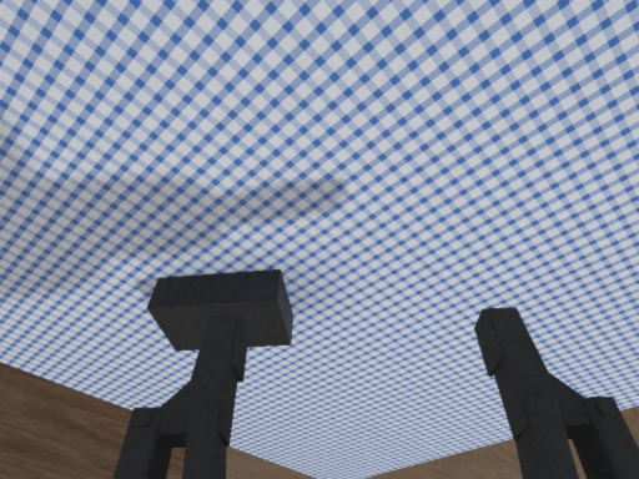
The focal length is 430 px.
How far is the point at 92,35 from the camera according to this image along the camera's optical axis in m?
0.153

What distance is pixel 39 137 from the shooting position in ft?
0.599

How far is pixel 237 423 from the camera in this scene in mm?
386

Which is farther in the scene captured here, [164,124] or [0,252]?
[0,252]

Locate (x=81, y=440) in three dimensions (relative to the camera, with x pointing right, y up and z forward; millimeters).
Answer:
(-343, -291, 618)

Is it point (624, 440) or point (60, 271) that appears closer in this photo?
point (624, 440)

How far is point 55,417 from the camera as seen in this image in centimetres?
60.8

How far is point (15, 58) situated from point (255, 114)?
0.294 feet

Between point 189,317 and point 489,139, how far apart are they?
6.85 inches

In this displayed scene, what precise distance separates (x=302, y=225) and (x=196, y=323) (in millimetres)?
83

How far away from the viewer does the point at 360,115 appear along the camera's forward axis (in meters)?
0.173

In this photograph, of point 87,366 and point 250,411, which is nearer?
point 87,366

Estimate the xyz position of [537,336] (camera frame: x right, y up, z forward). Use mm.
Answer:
(142, -63, 280)

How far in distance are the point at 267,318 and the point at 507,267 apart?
13.4 cm

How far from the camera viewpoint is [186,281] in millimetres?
240

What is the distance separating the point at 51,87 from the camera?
16.7cm

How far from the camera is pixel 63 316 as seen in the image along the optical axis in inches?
10.79

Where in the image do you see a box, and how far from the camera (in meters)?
(222, 296), 0.229 meters
